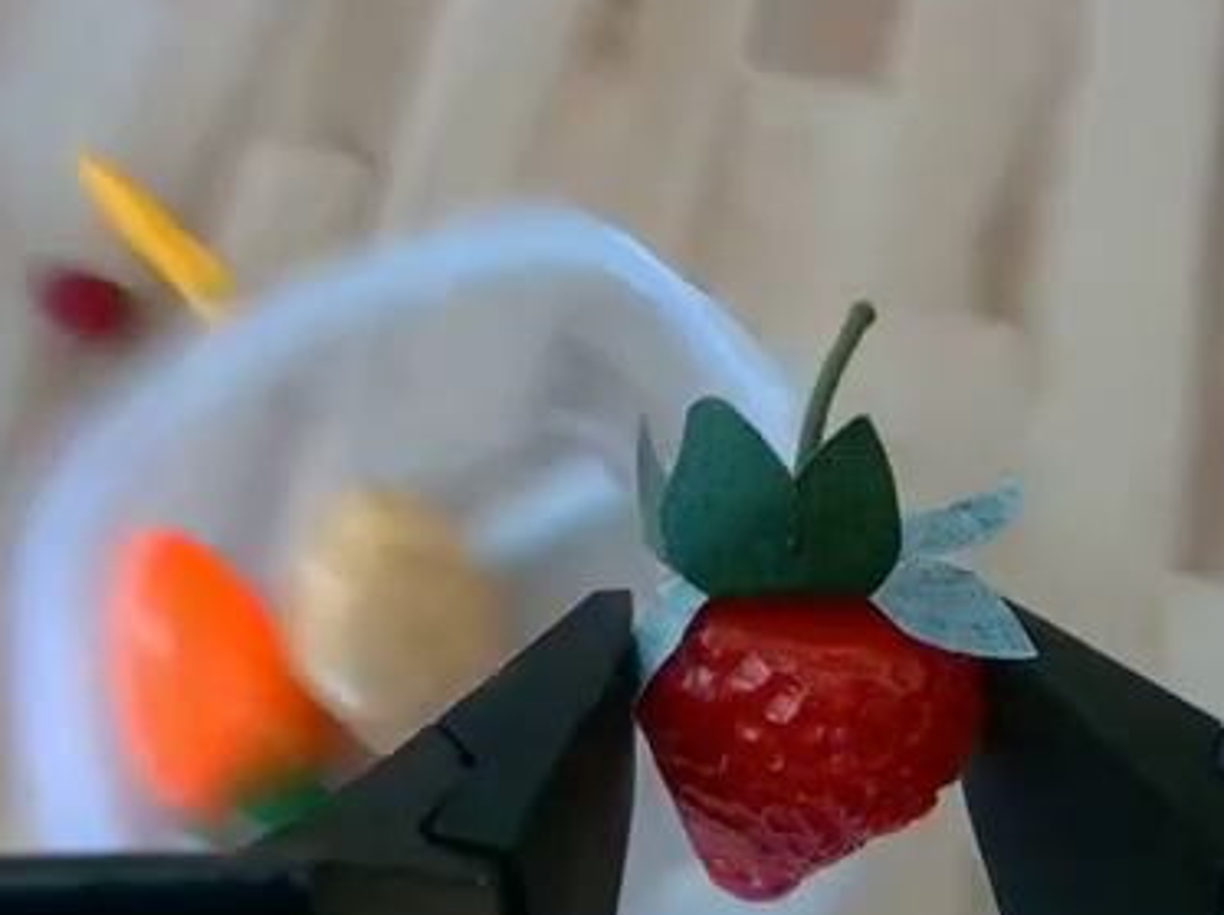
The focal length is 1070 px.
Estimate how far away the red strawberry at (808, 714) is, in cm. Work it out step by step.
Real size: about 2.5 cm
Endpoints: (673, 791), (927, 647)
Apparent size = sqrt((927 - 673)^2 + (791 - 647)^2) = 292 px
Depth = focal length * real size / apparent size = 1070 * 2.5 / 292 = 9.2 cm
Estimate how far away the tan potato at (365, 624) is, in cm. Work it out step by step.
Real size: about 4.2 cm
Endpoints: (302, 676), (464, 546)
Apparent size = sqrt((464 - 302)^2 + (676 - 546)^2) = 208 px
Depth = focal length * real size / apparent size = 1070 * 4.2 / 208 = 21.6 cm
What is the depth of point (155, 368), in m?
0.29
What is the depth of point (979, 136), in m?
0.28
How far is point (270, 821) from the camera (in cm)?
21.7
